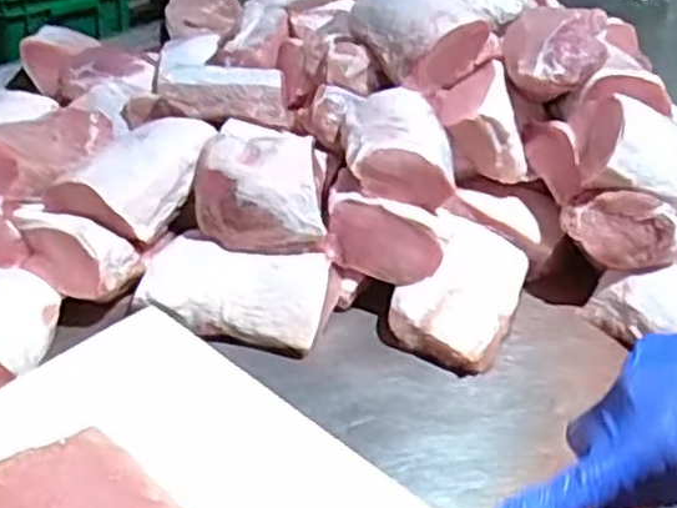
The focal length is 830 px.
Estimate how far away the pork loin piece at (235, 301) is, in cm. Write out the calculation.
Edge pixels: (141, 277), (332, 307)
Actual size ≈ 19.7 cm
Size in the image = √((332 − 141)² + (307 − 277)²) = 193 px
Depth = focal length × actual size / size in the image = 830 × 19.7 / 193 = 84.7 cm
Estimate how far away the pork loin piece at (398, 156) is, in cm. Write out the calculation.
Edge pixels: (399, 87), (399, 202)
Actual size ≈ 12.7 cm
Size in the image = 202 − 87 = 115 px
Depth = focal length × actual size / size in the image = 830 × 12.7 / 115 = 91.7 cm
